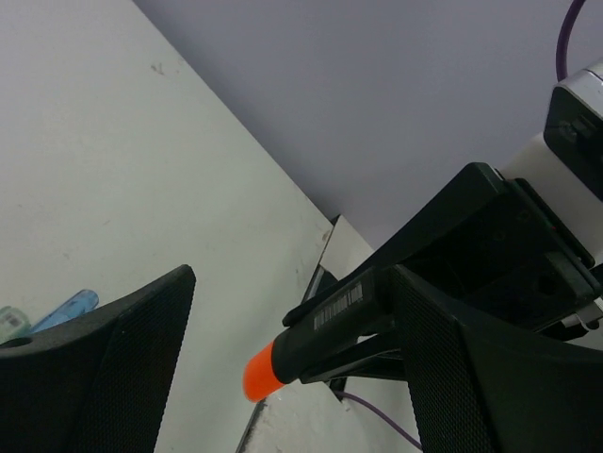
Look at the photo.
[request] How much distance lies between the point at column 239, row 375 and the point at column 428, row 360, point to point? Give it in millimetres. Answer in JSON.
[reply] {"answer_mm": 378}
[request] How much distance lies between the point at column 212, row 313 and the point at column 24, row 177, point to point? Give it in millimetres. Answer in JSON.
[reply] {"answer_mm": 248}
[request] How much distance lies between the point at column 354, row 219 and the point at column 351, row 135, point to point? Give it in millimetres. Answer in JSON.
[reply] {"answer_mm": 188}
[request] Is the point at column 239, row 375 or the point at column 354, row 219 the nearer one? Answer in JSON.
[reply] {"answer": "point at column 239, row 375"}
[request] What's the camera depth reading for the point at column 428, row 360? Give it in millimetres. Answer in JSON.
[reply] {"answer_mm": 105}
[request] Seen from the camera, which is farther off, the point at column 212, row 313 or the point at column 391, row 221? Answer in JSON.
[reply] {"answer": "point at column 391, row 221"}
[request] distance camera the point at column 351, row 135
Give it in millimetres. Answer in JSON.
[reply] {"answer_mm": 731}
